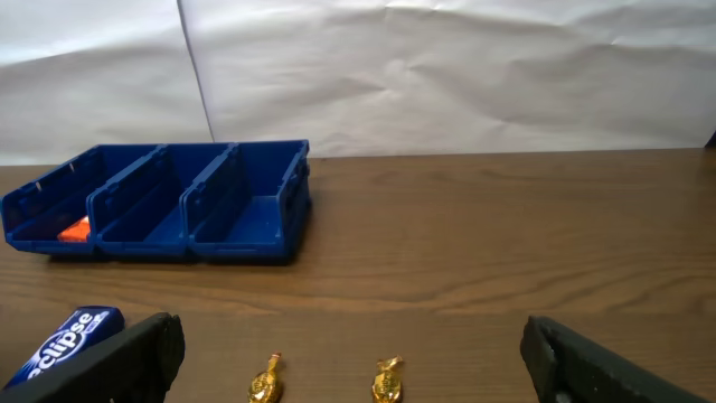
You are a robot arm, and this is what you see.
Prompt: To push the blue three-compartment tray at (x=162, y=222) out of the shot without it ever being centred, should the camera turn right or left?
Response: right

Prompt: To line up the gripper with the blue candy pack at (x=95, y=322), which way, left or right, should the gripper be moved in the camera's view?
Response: left

